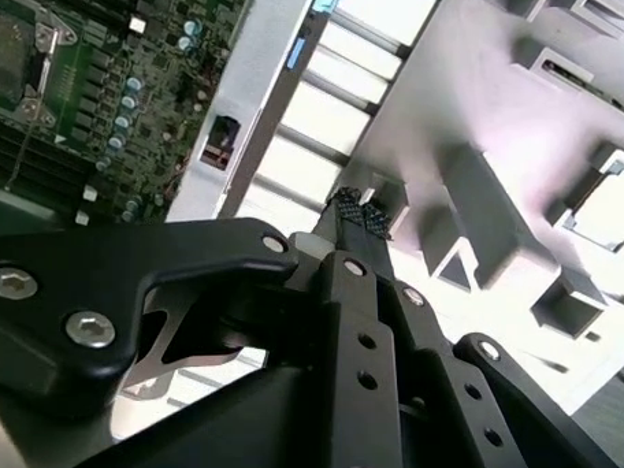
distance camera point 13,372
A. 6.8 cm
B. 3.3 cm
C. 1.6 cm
A.
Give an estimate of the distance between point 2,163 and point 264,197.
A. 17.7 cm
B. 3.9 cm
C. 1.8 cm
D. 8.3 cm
A.
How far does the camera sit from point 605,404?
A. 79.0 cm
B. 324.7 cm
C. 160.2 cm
C.
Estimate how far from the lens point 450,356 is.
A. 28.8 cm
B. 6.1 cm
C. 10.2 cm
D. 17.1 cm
C.
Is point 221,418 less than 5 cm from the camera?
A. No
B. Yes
A.
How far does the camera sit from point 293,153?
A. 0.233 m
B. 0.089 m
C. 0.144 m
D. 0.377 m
D.
